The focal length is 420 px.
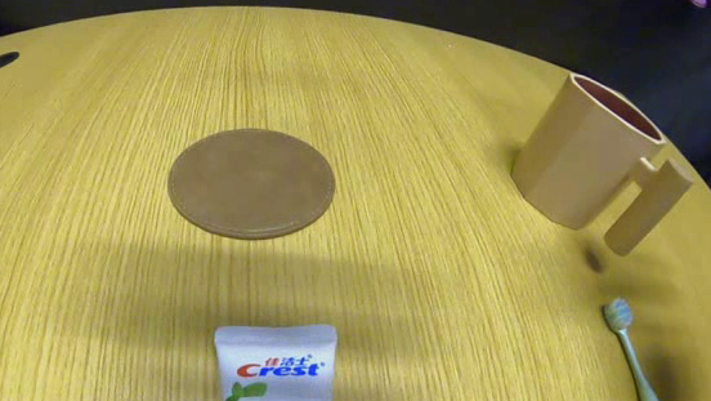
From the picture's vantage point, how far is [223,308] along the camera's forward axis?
6.91 inches

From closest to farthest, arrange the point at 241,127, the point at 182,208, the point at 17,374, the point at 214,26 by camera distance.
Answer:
1. the point at 17,374
2. the point at 182,208
3. the point at 241,127
4. the point at 214,26

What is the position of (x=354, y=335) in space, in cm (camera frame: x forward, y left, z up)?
(18.2, -0.1, -7.1)

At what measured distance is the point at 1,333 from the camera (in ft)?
0.440

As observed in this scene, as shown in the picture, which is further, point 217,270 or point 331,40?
point 331,40

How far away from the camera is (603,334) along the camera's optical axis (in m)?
0.228

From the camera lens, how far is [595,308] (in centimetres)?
24.2

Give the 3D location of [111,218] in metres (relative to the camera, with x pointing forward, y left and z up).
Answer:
(0.198, 0.131, -0.004)

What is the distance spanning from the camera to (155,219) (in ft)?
0.670

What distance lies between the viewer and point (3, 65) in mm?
327

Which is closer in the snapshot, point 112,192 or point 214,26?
point 112,192

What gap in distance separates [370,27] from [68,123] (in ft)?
1.275

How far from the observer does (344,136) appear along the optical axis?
0.970 ft

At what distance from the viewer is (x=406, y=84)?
0.389 meters

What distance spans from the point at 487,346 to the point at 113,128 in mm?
285

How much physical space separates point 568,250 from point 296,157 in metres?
0.203

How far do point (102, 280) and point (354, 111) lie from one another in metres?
0.231

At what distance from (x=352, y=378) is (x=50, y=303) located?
0.499ft

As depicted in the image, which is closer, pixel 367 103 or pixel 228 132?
pixel 228 132

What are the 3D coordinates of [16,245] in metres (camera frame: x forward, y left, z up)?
(0.171, 0.183, -0.013)

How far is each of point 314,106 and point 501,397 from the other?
0.853 feet

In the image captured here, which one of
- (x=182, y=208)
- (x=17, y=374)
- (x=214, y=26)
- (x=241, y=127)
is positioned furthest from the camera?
(x=214, y=26)

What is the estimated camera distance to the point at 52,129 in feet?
0.802
